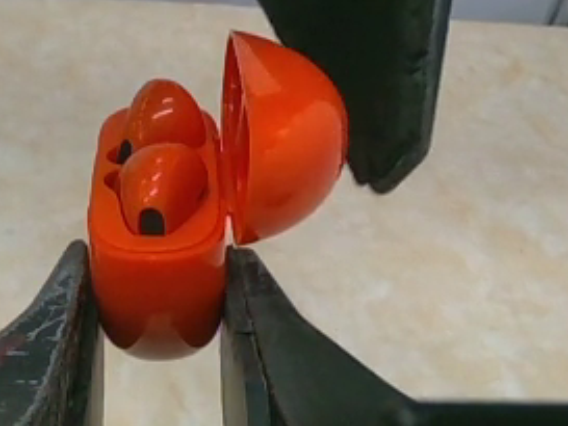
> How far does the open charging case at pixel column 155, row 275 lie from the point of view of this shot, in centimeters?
11.1cm
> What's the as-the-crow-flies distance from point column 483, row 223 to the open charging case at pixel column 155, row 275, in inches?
18.6in
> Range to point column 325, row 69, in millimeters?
154mm
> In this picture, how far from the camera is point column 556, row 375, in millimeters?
463mm
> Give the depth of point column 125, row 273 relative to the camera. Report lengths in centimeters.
11.1cm
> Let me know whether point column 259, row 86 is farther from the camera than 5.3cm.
Yes
